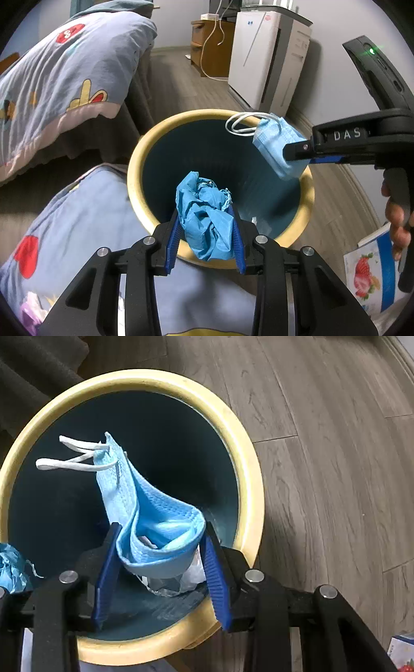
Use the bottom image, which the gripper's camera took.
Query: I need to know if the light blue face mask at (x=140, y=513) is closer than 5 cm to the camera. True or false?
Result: False.
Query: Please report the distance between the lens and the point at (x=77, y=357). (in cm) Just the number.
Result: 38.9
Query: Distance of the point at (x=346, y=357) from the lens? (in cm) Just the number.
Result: 48.4
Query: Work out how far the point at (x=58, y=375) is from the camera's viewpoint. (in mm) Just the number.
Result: 308
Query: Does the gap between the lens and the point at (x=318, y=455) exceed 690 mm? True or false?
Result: False.
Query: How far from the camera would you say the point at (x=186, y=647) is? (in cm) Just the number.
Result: 14.4
